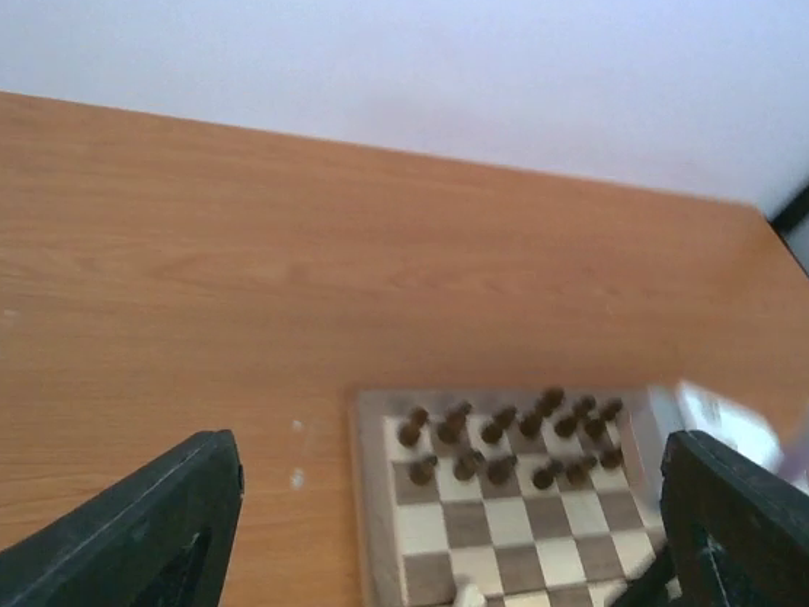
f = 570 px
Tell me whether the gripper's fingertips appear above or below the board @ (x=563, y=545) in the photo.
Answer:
above
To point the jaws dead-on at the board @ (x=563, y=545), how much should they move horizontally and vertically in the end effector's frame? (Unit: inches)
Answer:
right by 3.0 in, then down by 10.5 in
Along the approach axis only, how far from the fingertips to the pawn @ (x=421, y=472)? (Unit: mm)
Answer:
209 mm
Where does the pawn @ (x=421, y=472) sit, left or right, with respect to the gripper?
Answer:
left
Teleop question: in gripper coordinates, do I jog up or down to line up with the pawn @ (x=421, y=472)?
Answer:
down
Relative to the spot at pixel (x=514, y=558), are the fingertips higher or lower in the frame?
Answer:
higher
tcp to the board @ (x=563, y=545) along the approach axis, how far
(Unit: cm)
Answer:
19.6 cm
